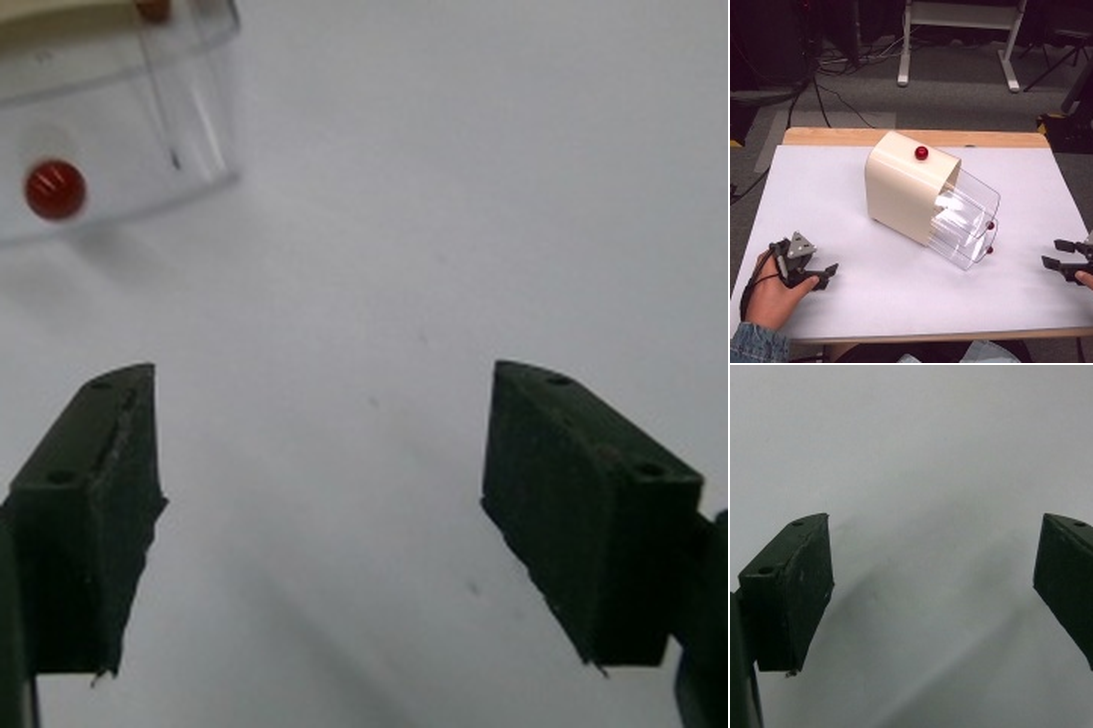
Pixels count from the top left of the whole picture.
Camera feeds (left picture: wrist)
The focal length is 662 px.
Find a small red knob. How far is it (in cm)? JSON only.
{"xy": [55, 189], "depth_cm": 18.0}
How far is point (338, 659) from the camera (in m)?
0.15
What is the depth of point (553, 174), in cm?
22.9
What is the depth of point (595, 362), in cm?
18.7
